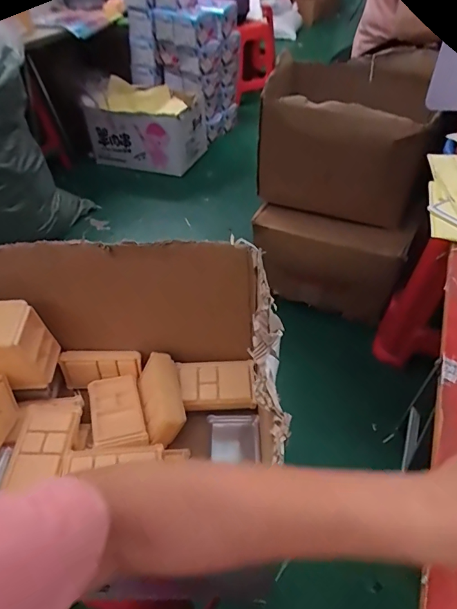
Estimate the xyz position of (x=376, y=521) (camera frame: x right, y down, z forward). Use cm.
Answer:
(9.0, 13.2, 25.4)

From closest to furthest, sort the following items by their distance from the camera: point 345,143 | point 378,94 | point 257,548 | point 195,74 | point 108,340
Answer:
point 257,548, point 108,340, point 345,143, point 378,94, point 195,74

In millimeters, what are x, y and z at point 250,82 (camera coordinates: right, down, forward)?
(134, -1335, 2514)

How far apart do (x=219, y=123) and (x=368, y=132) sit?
50.76 inches

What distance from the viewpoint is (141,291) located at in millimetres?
695

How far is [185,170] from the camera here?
2000 mm

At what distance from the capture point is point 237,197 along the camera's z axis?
183.2 cm

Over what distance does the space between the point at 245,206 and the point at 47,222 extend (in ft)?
2.643

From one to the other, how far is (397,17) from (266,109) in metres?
0.516

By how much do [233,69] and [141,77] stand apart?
18.79 inches

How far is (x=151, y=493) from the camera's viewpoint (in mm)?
271

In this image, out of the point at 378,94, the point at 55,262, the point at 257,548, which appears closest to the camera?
the point at 257,548

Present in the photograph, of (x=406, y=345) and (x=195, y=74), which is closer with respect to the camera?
(x=406, y=345)

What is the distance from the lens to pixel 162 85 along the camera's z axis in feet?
6.737

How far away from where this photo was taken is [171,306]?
2.386 feet

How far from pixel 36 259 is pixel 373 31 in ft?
4.278

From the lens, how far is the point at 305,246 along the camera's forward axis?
4.072 feet

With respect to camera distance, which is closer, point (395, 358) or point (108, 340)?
point (108, 340)

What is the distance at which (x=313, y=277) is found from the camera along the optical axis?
130.0 centimetres

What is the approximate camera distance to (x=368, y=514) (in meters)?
0.256

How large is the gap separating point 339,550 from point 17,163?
1.466 meters

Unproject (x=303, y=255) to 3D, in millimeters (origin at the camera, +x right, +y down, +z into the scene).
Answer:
(227, -147, 1262)

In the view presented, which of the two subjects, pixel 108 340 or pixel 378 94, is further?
pixel 378 94
